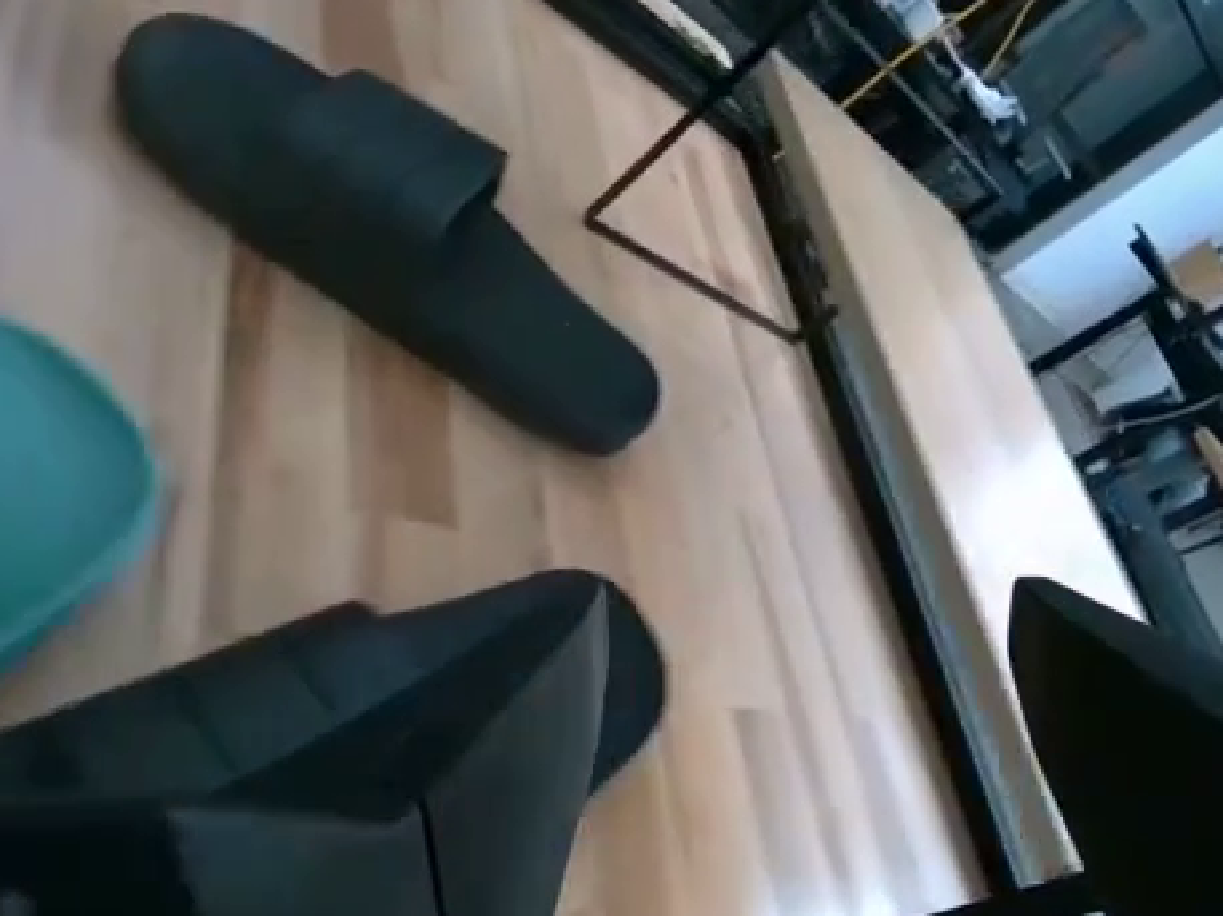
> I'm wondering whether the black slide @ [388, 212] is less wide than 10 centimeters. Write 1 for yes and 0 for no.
1
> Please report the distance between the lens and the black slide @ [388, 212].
313 millimeters.
